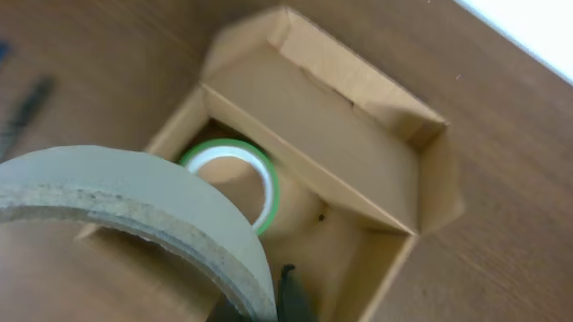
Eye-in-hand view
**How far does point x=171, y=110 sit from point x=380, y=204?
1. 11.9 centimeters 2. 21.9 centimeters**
2

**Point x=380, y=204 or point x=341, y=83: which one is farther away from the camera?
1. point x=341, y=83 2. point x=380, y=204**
1

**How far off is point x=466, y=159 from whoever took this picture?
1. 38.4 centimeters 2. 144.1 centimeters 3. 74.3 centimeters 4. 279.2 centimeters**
1

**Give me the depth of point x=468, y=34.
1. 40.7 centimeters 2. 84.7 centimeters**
1

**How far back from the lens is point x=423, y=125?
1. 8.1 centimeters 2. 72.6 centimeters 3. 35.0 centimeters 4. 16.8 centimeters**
3

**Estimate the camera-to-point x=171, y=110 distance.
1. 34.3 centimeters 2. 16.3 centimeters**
1

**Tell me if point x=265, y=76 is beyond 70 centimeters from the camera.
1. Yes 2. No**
2

